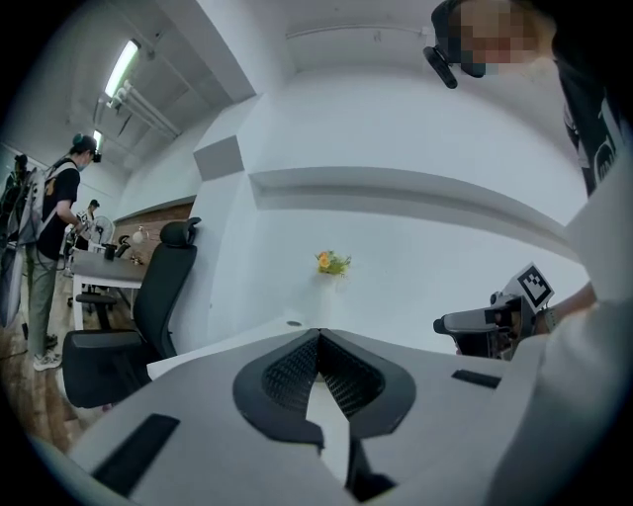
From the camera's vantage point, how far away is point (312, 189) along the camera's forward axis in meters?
0.83

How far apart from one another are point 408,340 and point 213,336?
0.95m

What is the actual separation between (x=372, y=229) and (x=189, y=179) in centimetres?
155.6

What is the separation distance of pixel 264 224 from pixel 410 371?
2.970 feet

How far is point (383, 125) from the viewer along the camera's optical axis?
63.9cm

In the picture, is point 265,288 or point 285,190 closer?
point 265,288

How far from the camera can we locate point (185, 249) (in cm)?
57.8

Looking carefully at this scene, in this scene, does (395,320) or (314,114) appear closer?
(395,320)

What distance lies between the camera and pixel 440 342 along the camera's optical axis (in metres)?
0.52

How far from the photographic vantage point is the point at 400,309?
0.61 metres

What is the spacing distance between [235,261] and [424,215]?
1034 mm

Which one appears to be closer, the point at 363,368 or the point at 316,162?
the point at 363,368

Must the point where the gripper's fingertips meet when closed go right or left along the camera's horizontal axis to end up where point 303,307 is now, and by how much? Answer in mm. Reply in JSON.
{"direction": "left", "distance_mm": 74}

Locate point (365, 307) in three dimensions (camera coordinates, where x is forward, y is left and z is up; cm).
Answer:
(64.6, -22.5, -25.4)

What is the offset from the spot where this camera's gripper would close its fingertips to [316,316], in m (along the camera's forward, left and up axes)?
(0.447, 0.007, -0.198)

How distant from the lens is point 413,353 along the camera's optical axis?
0.07m

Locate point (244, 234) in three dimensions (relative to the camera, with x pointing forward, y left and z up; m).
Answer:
(0.807, 0.413, 0.105)

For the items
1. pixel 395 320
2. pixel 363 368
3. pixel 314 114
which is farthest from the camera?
pixel 314 114

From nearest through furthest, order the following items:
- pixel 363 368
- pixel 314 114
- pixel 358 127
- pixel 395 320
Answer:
1. pixel 363 368
2. pixel 395 320
3. pixel 358 127
4. pixel 314 114

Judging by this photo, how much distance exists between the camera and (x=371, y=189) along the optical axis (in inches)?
29.63

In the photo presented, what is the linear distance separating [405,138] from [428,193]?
12.40 inches

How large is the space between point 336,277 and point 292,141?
0.79 m

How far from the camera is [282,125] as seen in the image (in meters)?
0.81

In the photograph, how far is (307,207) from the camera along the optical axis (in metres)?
0.81

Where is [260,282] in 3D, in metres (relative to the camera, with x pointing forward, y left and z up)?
(0.784, 0.308, -0.162)

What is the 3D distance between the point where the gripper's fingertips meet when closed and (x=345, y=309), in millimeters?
607

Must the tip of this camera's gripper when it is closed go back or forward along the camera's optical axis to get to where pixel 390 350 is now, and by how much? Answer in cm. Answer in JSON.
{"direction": "back", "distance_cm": 3.4}
